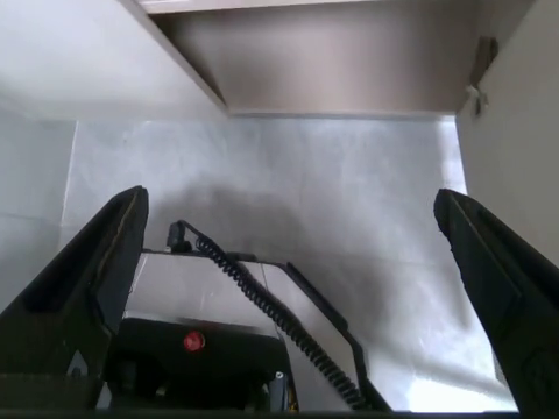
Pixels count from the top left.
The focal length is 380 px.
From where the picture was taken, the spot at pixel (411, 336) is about 684 millimetres away.
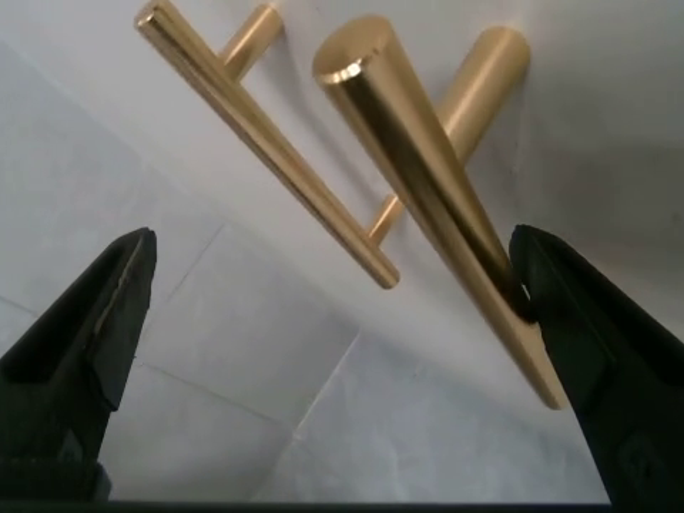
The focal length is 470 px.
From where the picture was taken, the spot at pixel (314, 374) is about 815 millimetres away.
